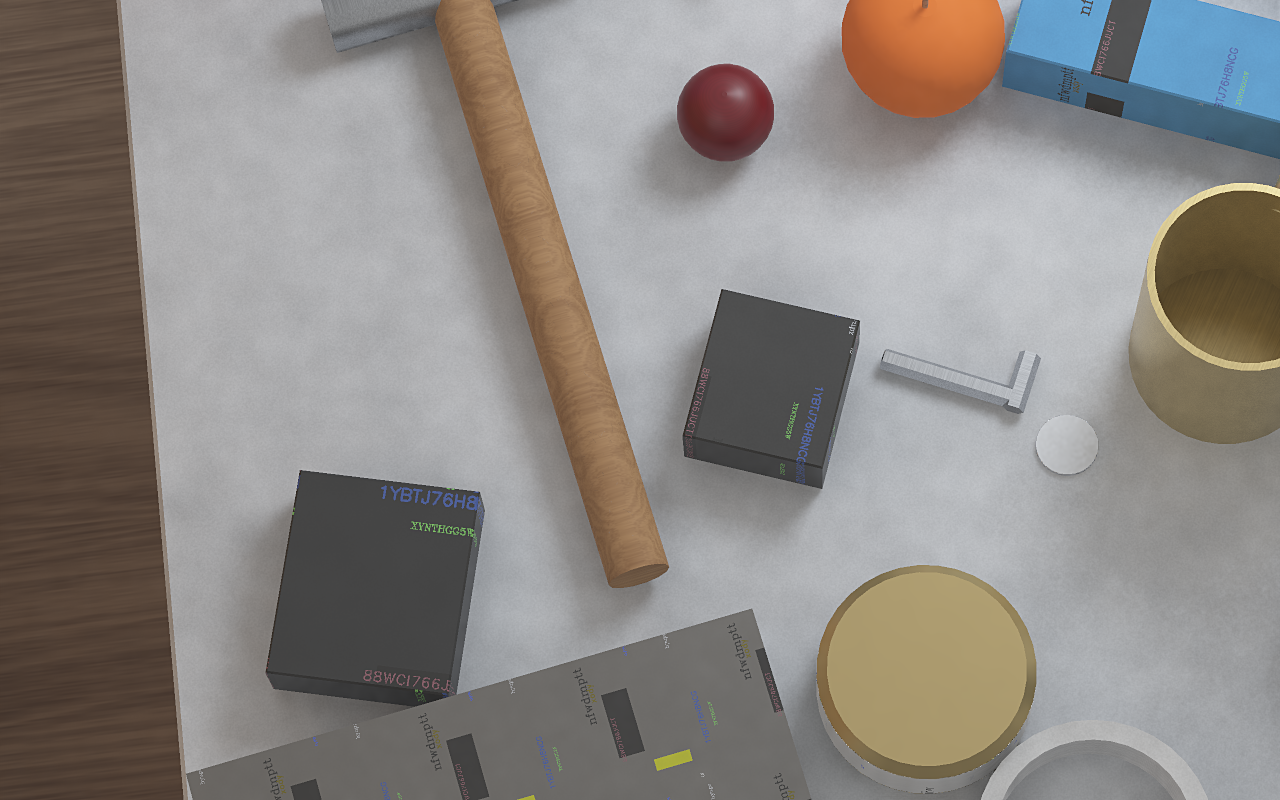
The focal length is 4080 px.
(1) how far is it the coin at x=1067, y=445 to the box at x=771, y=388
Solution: Approx. 0.12 metres
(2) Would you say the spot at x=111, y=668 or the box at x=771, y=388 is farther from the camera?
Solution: The spot at x=111, y=668
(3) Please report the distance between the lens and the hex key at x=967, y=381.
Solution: Approx. 1.64 metres
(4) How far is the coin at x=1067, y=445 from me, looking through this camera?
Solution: Approx. 1.63 metres
